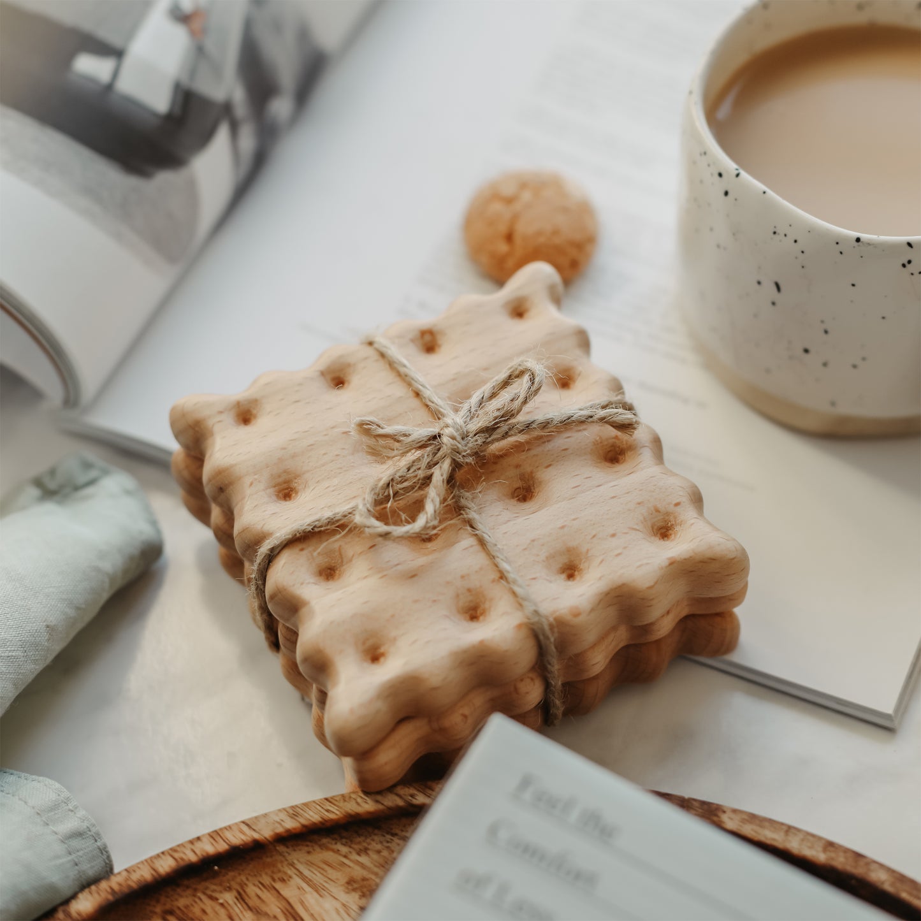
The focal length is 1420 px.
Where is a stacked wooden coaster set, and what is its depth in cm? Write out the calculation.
Pixel: (457, 529)
Opposite edges: (176, 470), (742, 589)
Span in pixels = sqrt((742 - 176)^2 + (589 - 470)^2) = 578 px
Physical span ≈ 13.2 cm
Distance = focal length * physical span / span in pixels = 1420 * 13.2 / 578 = 32.4 cm
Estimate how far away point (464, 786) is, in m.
0.273
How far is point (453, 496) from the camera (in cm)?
32.4
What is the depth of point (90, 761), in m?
0.355
